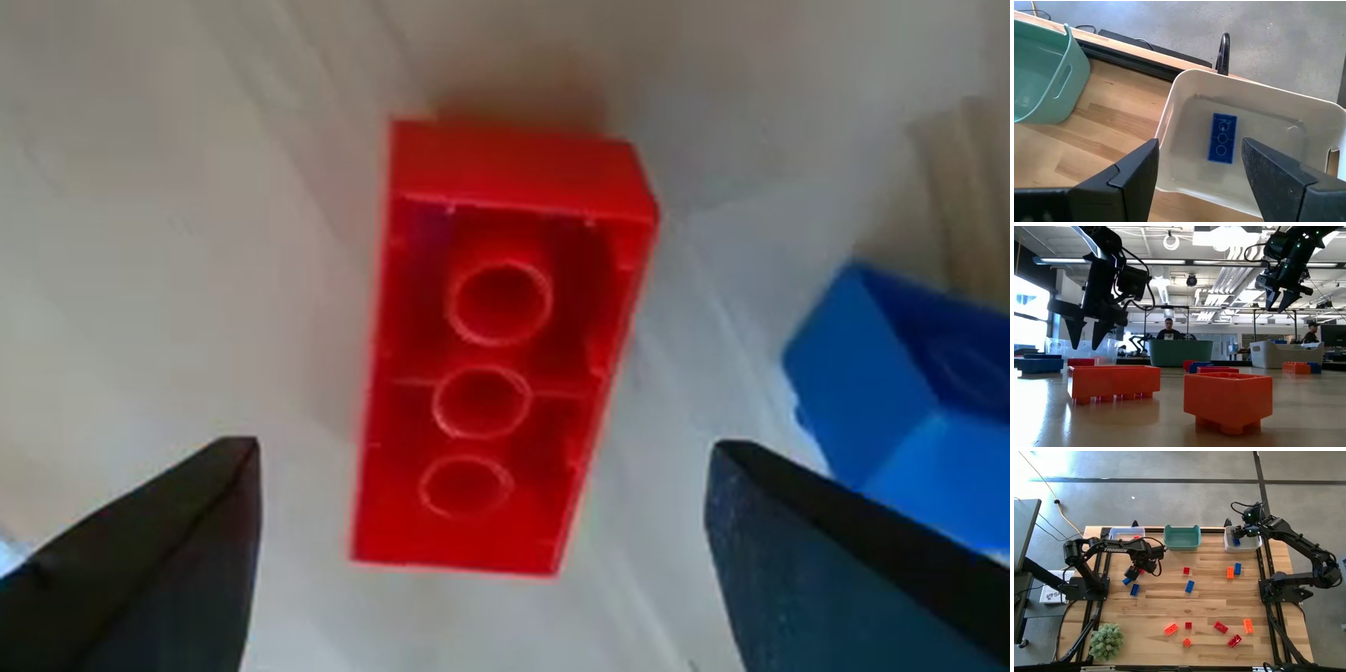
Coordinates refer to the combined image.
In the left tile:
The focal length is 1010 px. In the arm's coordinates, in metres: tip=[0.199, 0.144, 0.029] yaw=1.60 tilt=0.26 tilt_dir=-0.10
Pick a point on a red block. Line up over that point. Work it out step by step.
Red block: pixel (491, 344)
Spot straight below the gripper: (499, 367)
Offset right in the picture ≈ -0.001 m
Offset up in the picture ≈ 0.003 m
Picture right, in the arm's axes = (cos(yaw), sin(yaw)) = (cos(1.60), sin(1.60)) = (-0.029, 1.000)
Picture up, in the arm's axes = (-sin(yaw), cos(yaw)) = (-1.000, -0.029)
Move = offset right × picture right + offset up × picture up = -0.001 × (-0.029, 1.000) + 0.003 × (-1.000, -0.029) = (-0.003, -0.001) m
New position = tip + move = (0.199, 0.144) + (-0.003, -0.001) = (0.196, 0.143) m
Length of the move = √((-0.003)² + (-0.001)²) = 0.003 m
Lined up to begin with (within 0.02 m)? 0.003 < 0.02, so yes
